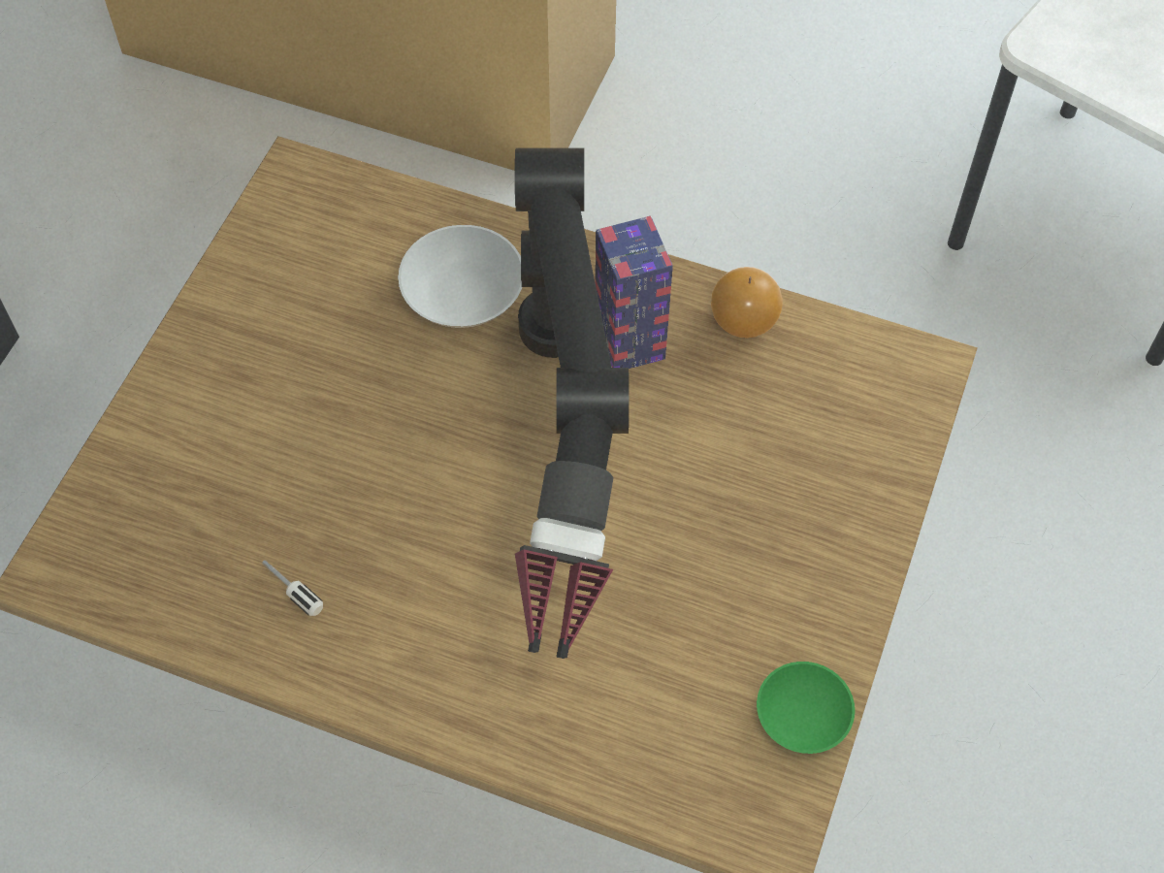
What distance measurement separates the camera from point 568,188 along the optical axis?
1.658m

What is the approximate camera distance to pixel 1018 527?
2546 mm

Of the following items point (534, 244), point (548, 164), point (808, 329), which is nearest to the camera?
point (548, 164)

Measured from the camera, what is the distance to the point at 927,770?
2343 mm

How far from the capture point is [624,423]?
1.590m

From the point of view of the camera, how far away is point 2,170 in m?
2.912

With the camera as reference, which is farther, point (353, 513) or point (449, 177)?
point (449, 177)

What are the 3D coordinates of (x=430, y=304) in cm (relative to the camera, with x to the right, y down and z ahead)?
(-18.3, -15.9, 199.3)

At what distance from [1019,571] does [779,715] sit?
2.989 feet

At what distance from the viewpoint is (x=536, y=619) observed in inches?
61.07

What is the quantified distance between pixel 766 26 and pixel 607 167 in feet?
1.493

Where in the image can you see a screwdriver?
(299, 594)

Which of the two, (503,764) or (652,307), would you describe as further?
(652,307)

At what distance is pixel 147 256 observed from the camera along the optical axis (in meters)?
2.814

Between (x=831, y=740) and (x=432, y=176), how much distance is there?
1523mm

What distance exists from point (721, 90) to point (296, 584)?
1.565 m

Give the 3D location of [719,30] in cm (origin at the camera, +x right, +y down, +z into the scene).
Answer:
(25.6, -75.8, 309.1)

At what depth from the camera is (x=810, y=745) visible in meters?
1.702
